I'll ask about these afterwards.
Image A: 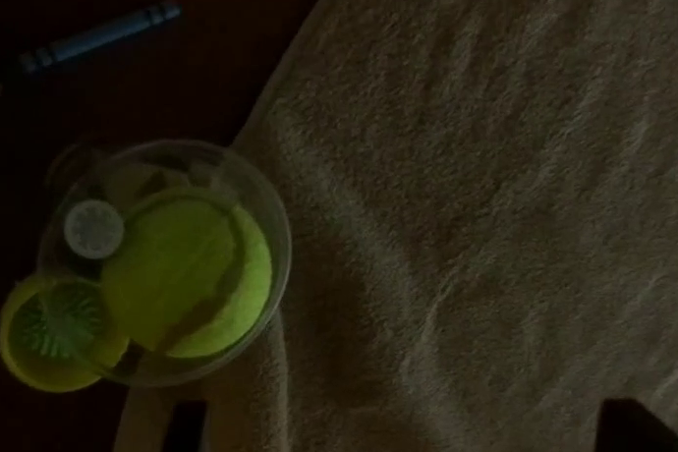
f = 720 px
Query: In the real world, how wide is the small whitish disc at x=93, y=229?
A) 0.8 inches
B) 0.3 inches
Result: A
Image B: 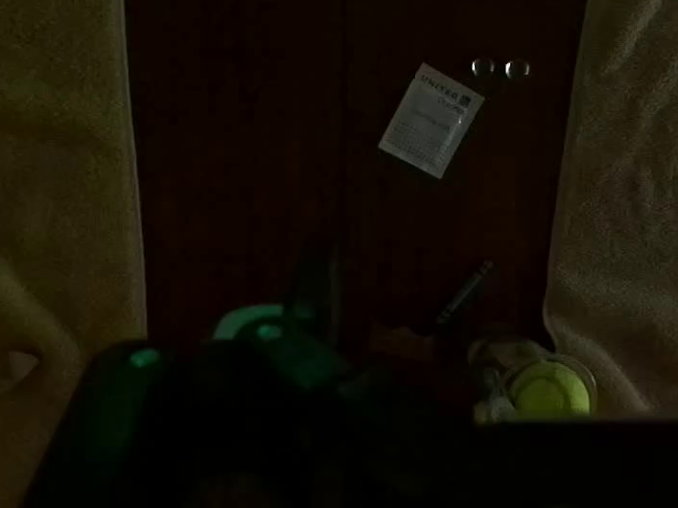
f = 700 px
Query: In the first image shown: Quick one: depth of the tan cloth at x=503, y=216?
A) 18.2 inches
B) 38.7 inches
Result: A
